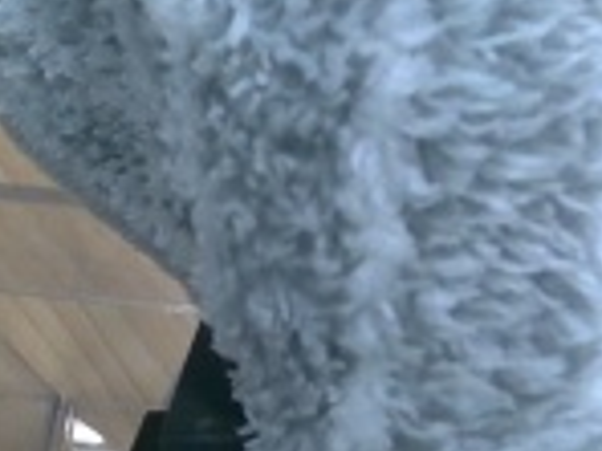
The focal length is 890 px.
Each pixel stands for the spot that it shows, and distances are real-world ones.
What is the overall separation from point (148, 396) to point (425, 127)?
0.620ft

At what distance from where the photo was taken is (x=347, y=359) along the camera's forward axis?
0.223ft

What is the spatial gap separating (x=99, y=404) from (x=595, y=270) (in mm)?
194

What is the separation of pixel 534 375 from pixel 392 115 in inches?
0.88

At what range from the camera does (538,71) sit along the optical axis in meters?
0.06

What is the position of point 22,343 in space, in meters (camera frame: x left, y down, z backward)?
(0.077, 0.033, -0.245)

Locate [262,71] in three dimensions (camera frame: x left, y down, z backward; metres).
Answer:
(0.003, -0.011, -0.068)

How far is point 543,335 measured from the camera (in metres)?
0.07

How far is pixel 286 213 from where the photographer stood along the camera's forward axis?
2.70 inches

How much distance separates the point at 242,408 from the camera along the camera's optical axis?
0.250 ft

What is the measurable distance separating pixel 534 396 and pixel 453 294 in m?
0.01

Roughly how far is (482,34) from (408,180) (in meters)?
0.01

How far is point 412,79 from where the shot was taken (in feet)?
0.21

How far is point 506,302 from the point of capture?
0.07 m

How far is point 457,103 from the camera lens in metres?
0.06

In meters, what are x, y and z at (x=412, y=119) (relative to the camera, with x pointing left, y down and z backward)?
(-0.008, -0.008, -0.065)

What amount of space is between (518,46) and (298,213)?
0.066 ft

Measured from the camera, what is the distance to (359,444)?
2.69 inches
